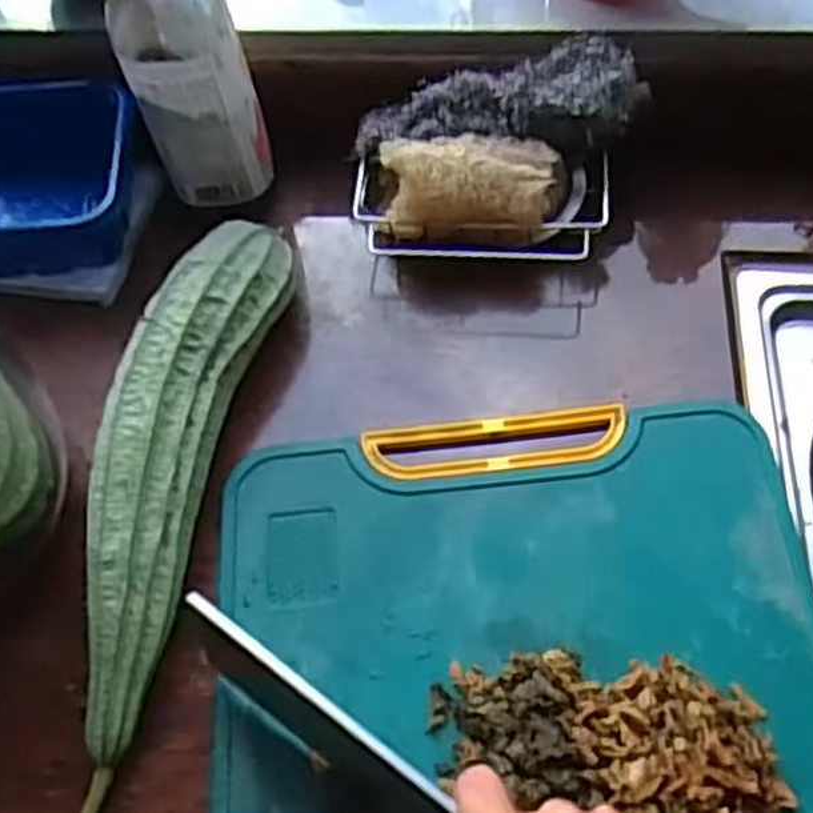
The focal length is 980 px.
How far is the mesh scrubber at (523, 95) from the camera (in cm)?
58.1
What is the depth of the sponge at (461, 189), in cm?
57.8
